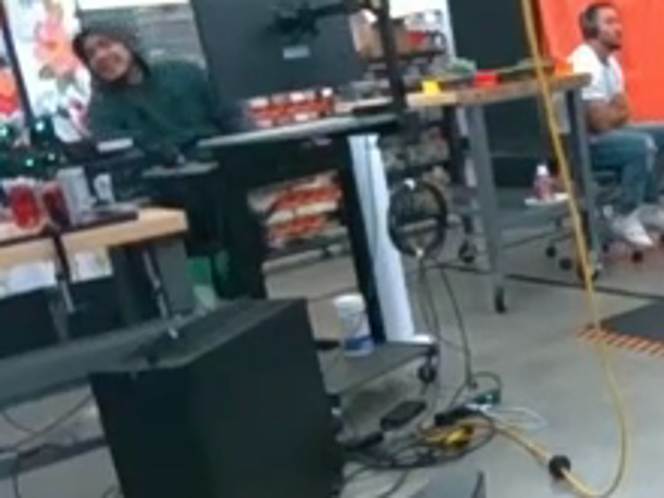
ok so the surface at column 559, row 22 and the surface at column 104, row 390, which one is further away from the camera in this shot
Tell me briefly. The surface at column 559, row 22, I'd say.
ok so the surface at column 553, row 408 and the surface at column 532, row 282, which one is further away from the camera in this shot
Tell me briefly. The surface at column 532, row 282, I'd say.
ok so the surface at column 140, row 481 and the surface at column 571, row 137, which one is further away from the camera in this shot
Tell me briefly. The surface at column 571, row 137, I'd say.
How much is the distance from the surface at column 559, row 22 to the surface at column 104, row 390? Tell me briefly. Somewhere around 9.8 feet.
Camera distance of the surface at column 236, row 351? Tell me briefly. Around 8.3 feet.
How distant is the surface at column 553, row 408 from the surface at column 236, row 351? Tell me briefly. Approximately 3.5 feet.
